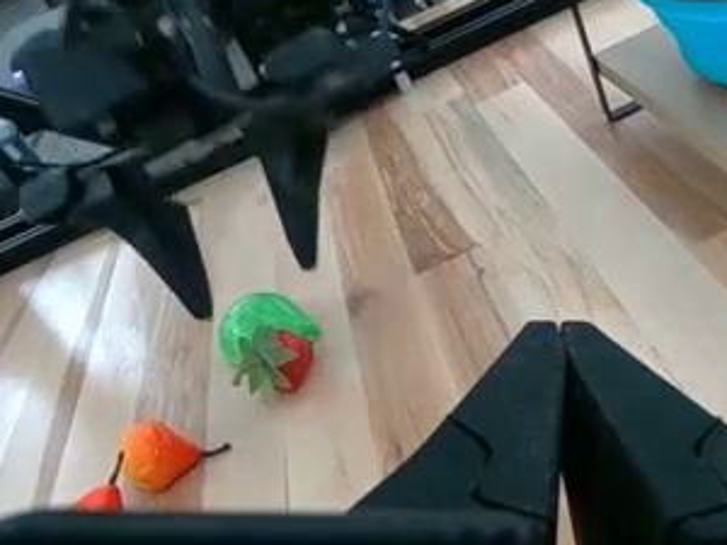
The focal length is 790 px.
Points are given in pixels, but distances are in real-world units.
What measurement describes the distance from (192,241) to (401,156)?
208 millimetres

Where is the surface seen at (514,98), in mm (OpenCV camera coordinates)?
(116, -133, 584)

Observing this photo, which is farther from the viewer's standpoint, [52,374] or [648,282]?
[52,374]

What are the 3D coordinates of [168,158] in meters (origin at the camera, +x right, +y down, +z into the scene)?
(-0.094, -0.057, 0.405)

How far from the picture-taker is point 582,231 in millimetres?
420

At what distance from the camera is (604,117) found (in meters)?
0.50

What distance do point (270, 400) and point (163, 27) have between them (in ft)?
0.64

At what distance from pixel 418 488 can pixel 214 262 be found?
53.5cm

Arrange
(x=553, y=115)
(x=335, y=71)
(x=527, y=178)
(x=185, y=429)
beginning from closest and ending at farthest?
1. (x=335, y=71)
2. (x=185, y=429)
3. (x=527, y=178)
4. (x=553, y=115)

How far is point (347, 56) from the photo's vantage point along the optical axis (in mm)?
367

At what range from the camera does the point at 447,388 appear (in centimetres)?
37.6

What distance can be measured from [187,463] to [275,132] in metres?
0.17

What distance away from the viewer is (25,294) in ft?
2.26

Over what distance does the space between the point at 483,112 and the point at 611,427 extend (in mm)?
537

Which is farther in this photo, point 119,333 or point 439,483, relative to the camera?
point 119,333

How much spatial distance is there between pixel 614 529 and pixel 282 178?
0.32m

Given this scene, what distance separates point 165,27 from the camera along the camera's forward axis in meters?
0.36

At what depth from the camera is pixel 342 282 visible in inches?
19.34

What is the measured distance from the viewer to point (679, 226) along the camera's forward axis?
38.6 centimetres

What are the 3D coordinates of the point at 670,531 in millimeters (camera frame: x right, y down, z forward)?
(23, 20, 58)

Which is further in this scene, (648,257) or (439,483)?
(648,257)

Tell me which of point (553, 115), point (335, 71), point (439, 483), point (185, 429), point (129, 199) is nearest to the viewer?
point (439, 483)

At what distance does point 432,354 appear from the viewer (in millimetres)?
400
